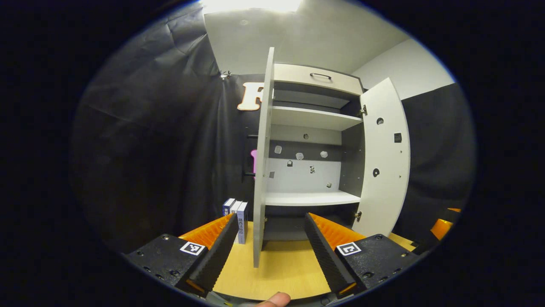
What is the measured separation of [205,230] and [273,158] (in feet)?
2.106

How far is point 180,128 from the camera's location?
662 mm

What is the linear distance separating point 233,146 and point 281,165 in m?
0.388

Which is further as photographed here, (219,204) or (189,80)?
(219,204)

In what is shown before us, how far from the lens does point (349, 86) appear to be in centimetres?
50.5

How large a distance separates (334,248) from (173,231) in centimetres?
86.6

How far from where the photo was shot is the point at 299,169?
74.6 cm

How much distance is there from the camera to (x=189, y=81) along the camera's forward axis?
62.2 centimetres

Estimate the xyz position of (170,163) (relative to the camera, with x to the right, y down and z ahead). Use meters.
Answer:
(-0.556, 0.051, 0.598)

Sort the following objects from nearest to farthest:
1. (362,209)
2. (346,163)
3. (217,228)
(217,228)
(362,209)
(346,163)

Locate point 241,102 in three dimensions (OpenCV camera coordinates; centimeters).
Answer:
(-22.7, -44.4, 93.2)

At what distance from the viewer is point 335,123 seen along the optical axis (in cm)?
61.4

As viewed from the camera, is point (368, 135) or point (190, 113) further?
point (190, 113)

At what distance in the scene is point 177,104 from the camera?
1.948 ft

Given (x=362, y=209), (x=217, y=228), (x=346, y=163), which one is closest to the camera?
(x=217, y=228)

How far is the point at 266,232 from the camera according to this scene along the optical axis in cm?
55.5

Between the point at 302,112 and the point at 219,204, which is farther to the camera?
the point at 219,204

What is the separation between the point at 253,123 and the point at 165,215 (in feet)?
2.858

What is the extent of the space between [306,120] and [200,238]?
0.650m

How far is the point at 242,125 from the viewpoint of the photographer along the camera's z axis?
0.920 meters

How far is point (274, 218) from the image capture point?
0.712 m

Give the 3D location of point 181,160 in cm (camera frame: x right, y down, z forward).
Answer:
(-54.7, 3.3, 69.3)

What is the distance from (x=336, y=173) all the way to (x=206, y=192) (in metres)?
0.851
